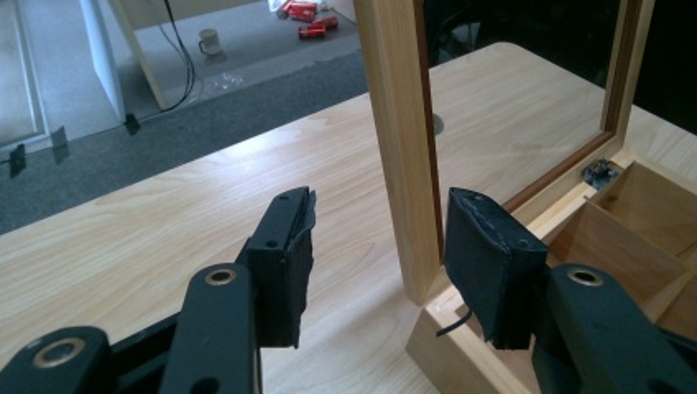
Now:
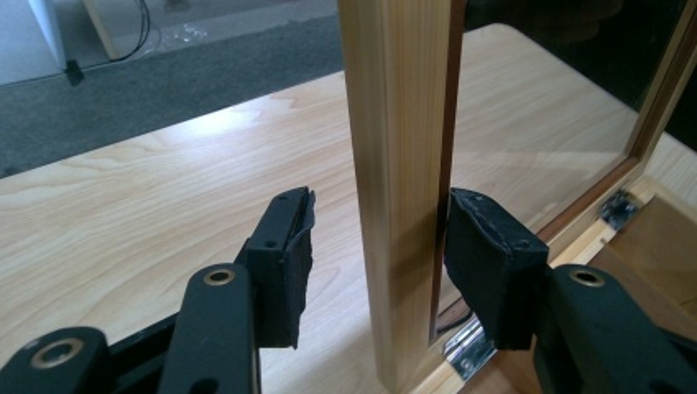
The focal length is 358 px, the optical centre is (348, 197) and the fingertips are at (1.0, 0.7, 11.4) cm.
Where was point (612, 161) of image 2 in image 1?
[590, 136]
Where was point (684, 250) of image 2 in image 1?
[666, 206]
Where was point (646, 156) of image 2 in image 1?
[621, 130]
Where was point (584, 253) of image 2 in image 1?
[568, 207]
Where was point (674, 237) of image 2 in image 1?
[656, 195]
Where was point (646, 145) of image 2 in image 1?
[617, 119]
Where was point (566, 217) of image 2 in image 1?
[548, 178]
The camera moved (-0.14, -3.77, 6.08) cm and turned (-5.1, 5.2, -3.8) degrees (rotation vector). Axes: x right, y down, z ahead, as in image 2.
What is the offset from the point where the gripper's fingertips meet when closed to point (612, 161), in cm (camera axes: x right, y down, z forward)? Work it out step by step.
In image 1: (590, 136)
Lens distortion: small
Corrected for the turn = (590, 136) rotated by (5.1, -5.2, 3.8) degrees = (553, 122)
Shift in x = 553 - 612 = -59 px
Pixels from centre = 553 - 348 = 205 px
Depth = (focal length × move right - pixels from centre × move ahead) / shift = (358 × (-0.14) - 205 × 6.08) / (-59) = (-50.12 - 1246.4) / (-59) = -1296.52 / (-59) = 22.0 cm
Right of the camera ≈ 16.4 cm
Down from the camera ≈ -2.2 cm
Offset = (right, down, depth) - fingertips = (16.4, -2.2, 22.0) - (1.0, 0.7, 11.4) = (15.4, -2.9, 10.6) cm
Between the fingers? no
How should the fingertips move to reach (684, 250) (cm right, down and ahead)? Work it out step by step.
In image 1: (666, 206)
Lens distortion: small
Corrected for the turn = (666, 206) rotated by (5.1, -5.2, 3.8) degrees = (612, 193)
Shift in x = 612 - 684 = -72 px
Pixels from centre = 612 - 348 = 264 px
Depth = (focal length × move right - pixels from centre × move ahead) / shift = (358 × (-0.14) - 264 × 6.08) / (-72) = (-50.12 - 1605.12) / (-72) = -1655.24 / (-72) = 23.0 cm
Right of the camera ≈ 21.8 cm
Down from the camera ≈ 3.5 cm
Offset = (right, down, depth) - fingertips = (21.8, 3.5, 23.0) - (1.0, 0.7, 11.4) = (20.8, 2.8, 11.6) cm
Between the fingers? no
